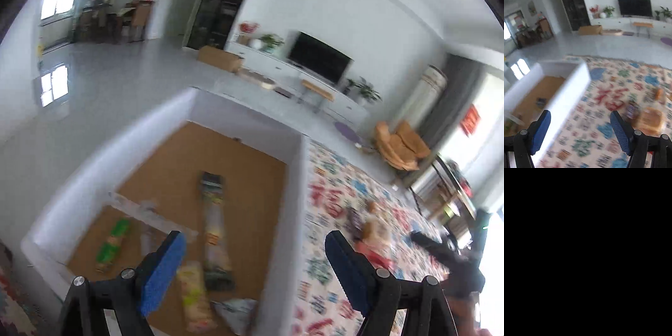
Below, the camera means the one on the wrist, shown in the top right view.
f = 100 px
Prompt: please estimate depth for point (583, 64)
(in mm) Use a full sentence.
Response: In camera coordinates, point (583, 64) has a depth of 387 mm.

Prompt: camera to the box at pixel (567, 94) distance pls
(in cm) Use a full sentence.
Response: Relative to the camera, the box at pixel (567, 94) sits at a depth of 32.2 cm.

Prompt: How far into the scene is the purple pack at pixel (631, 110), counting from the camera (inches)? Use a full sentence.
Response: The purple pack at pixel (631, 110) appears at a camera distance of 11.3 in.

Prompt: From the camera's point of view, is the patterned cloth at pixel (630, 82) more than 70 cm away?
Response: Nope

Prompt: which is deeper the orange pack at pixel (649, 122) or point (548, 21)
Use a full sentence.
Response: In this photo, of the orange pack at pixel (649, 122) and point (548, 21), the more distant one is point (548, 21).

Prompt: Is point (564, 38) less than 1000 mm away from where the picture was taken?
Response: Nope

